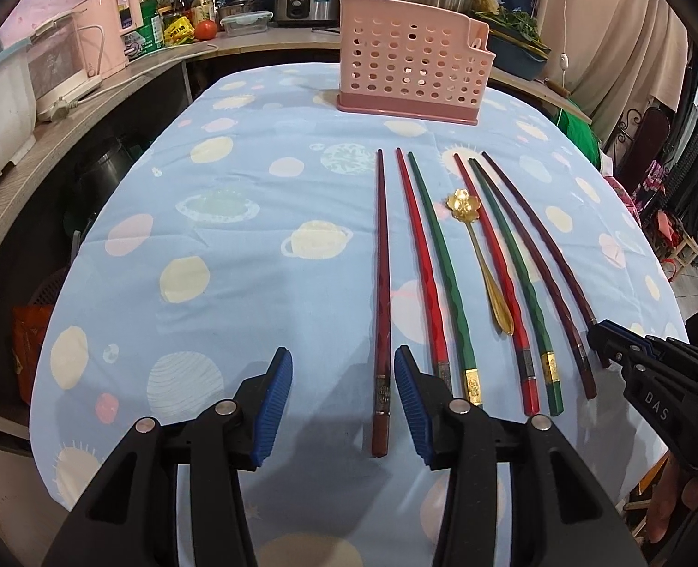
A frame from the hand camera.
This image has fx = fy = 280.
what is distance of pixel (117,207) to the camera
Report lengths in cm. Its depth is about 19.1 cm.
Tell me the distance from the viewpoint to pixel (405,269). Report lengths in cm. Somewhere near 17.3 cm.
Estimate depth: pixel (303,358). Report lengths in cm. Roughly 13.9 cm from the viewpoint.
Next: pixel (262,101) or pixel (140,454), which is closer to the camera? I'd say pixel (140,454).
